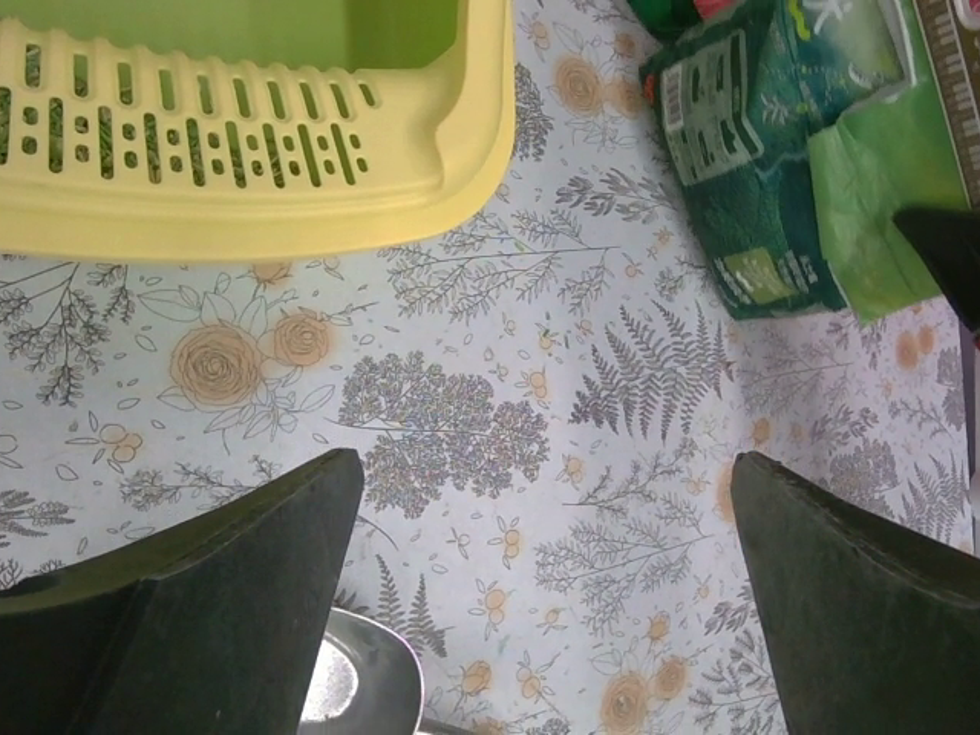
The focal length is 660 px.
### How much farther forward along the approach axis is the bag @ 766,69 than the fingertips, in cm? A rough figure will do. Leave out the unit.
29

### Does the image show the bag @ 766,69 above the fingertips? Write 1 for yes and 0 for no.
1

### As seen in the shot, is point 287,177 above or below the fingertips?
above

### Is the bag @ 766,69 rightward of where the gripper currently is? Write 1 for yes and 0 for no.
1

